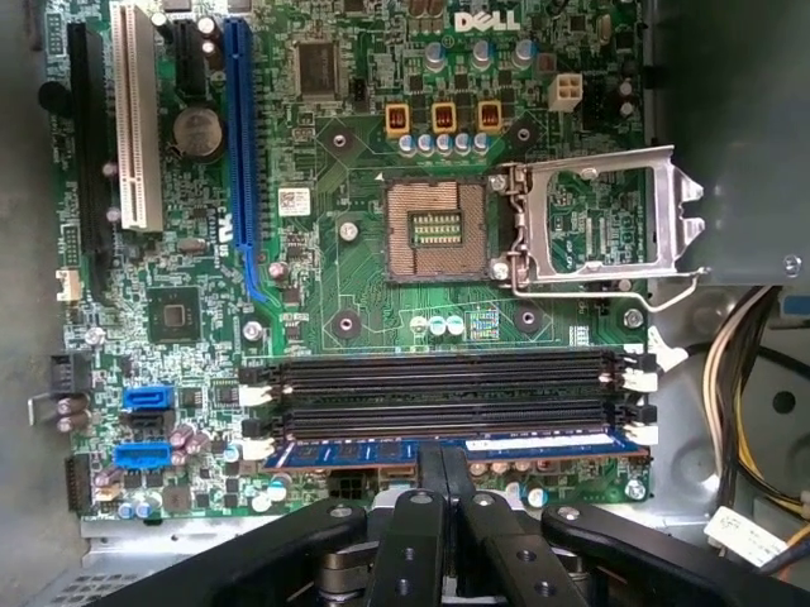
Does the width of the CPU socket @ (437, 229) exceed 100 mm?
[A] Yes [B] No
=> B
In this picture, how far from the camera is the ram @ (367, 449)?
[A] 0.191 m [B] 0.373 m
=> A
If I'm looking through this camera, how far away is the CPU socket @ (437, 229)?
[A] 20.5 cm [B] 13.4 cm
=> A
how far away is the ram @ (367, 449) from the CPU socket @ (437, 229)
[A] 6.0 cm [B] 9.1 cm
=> B
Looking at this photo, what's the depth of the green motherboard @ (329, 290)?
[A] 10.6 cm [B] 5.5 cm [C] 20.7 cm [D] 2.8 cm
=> C
